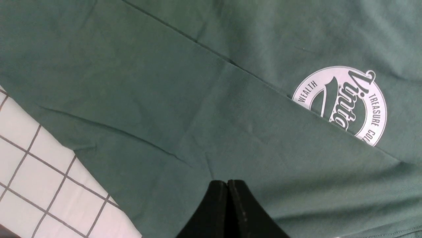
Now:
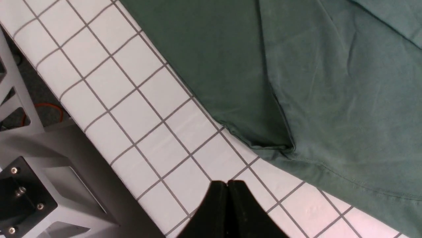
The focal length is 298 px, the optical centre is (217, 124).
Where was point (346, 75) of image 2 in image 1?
[228, 52]
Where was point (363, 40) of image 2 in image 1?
[231, 9]
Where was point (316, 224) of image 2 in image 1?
hidden
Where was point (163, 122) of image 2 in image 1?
[65, 177]
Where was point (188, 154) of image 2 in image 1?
[103, 200]
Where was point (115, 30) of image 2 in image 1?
out of view
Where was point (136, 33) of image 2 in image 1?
[6, 96]
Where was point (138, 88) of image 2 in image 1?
[28, 151]
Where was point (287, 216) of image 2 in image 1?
hidden
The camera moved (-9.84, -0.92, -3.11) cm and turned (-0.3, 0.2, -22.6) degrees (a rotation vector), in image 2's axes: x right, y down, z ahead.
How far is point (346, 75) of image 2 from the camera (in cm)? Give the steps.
In image 1: (228, 52)
Lens distortion: small
Without the rotation = (228, 52) rotated by (0.3, -0.2, 22.6) degrees = (254, 60)
Shift in x = 254 − 346 = -92 px
Pixels from centre = 254 − 217 = 37 px
Depth = (focal length × move right − pixels from centre × move ahead) / shift = (298 × (-9.84) − 37 × (-3.11)) / (-92) = (-2932.32 − (-115.07)) / (-92) = -2817.25 / (-92) = 30.6 cm
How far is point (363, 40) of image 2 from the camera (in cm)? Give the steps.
In image 1: (231, 9)
Lens distortion: small
Without the rotation = (231, 9) rotated by (0.3, -0.2, 22.6) degrees = (273, 21)
Shift in x = 273 − 363 = -90 px
Pixels from centre = 273 − 217 = 56 px
Depth = (focal length × move right − pixels from centre × move ahead) / shift = (298 × (-9.84) − 56 × (-3.11)) / (-90) = (-2932.32 − (-174.16)) / (-90) = -2758.16 / (-90) = 30.6 cm
